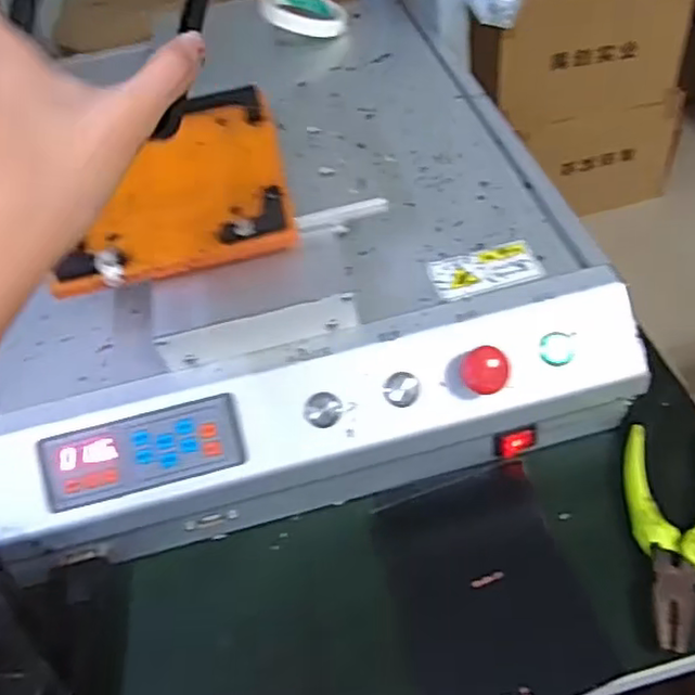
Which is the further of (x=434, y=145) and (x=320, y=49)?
(x=320, y=49)

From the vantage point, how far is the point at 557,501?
1.507ft

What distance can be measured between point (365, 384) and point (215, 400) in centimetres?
9.1

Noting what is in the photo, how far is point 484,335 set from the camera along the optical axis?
1.384 ft

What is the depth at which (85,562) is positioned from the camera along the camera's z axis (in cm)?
45.8

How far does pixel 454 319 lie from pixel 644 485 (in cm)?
16.3

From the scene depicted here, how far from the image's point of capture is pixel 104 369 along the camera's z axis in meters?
0.443

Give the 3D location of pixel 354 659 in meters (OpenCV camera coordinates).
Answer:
(0.004, 0.181, 0.414)

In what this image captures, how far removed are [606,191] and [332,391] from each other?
5.131 ft

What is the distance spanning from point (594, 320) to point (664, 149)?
152.5 centimetres

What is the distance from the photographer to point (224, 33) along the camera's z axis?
680 mm

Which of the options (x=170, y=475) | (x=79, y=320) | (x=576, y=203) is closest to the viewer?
(x=170, y=475)

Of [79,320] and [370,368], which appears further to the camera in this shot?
[79,320]

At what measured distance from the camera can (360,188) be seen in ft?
1.521

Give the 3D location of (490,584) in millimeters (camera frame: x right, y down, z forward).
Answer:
(88, 145, 428)

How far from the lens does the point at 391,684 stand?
15.81 inches

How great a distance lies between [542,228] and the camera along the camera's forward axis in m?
0.474

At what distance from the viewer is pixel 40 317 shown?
0.490 m

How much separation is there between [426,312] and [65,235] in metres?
0.236

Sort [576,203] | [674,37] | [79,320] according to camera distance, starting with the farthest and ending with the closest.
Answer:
[576,203], [674,37], [79,320]

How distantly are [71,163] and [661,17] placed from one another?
5.365 feet

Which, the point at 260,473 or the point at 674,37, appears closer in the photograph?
the point at 260,473

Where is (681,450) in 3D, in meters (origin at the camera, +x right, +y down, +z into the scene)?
(0.227, 0.070, 0.464)
